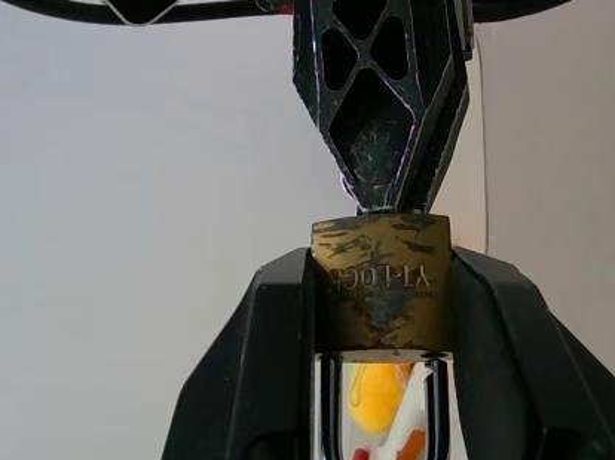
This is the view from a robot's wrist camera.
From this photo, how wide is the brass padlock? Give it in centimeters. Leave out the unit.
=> 2.0
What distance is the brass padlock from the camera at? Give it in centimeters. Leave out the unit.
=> 9.0
